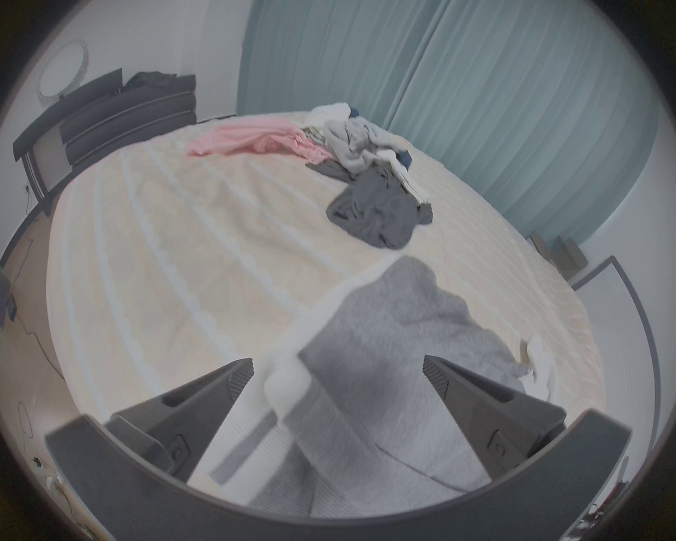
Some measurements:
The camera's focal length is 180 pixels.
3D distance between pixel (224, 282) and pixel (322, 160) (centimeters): 33.0
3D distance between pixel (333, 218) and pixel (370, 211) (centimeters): 6.1
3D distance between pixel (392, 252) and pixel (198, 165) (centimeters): 40.5
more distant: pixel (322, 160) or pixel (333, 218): pixel (322, 160)
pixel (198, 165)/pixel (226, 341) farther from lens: pixel (198, 165)
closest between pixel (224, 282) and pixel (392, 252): pixel (224, 282)
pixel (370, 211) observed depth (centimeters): 25.6
